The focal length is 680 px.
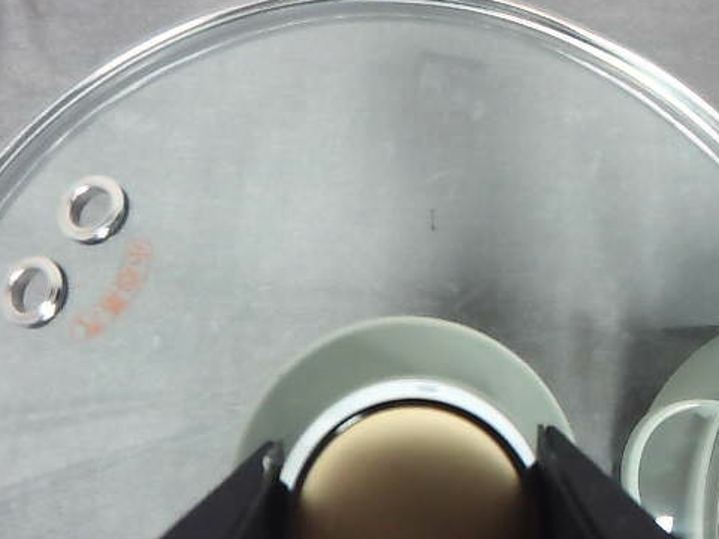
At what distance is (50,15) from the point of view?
0.519 m

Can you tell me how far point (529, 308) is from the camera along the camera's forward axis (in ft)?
1.436

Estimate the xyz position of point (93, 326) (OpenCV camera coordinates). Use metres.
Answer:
(-0.168, 0.037, 0.451)

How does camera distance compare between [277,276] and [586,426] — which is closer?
[586,426]

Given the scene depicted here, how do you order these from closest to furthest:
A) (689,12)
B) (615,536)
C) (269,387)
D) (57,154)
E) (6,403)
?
(615,536) → (269,387) → (57,154) → (6,403) → (689,12)

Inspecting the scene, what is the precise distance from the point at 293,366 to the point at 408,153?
1.139ft

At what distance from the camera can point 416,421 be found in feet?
0.358

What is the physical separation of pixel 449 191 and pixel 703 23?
0.741 ft

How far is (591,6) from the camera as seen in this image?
0.491 metres

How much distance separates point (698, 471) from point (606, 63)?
197 millimetres

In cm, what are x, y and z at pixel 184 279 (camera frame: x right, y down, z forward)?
(-11.4, 0.7, 45.9)

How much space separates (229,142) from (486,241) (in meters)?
0.185

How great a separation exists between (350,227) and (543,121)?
0.150 meters

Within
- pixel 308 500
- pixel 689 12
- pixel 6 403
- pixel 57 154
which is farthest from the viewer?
pixel 689 12

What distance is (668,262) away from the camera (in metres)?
0.434

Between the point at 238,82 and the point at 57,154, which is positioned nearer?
the point at 57,154

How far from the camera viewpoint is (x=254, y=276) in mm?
459

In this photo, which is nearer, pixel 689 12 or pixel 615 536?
pixel 615 536

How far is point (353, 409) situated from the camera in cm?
11.2

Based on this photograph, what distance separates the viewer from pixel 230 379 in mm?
445

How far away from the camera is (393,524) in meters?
0.105

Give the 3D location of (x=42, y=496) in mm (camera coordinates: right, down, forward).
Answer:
(-192, 139, 432)

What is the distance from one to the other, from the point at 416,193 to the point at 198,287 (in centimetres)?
15.8
